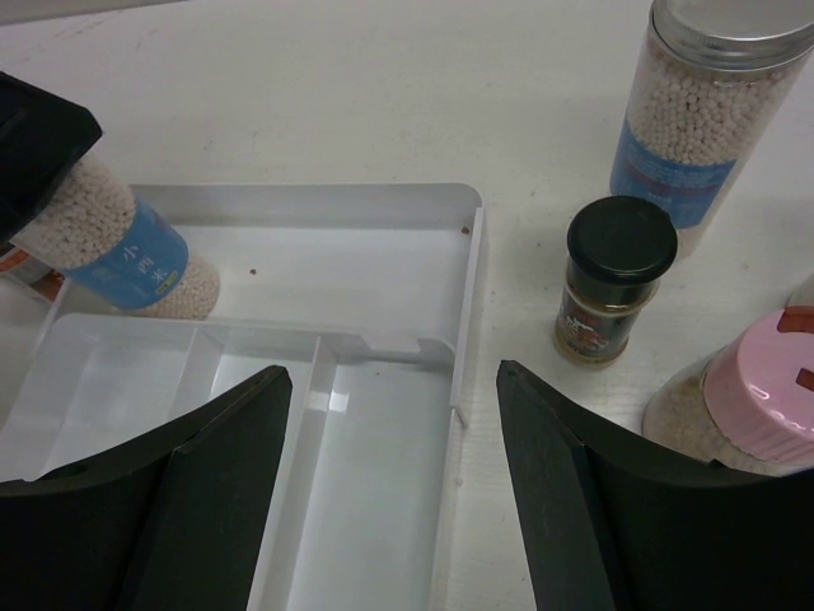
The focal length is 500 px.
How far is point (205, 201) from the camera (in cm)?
35.5
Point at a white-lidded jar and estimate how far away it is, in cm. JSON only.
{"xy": [721, 63], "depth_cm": 17.8}
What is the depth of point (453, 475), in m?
0.251
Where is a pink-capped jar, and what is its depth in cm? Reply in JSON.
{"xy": [735, 410], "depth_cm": 16.8}
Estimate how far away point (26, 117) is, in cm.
18.7
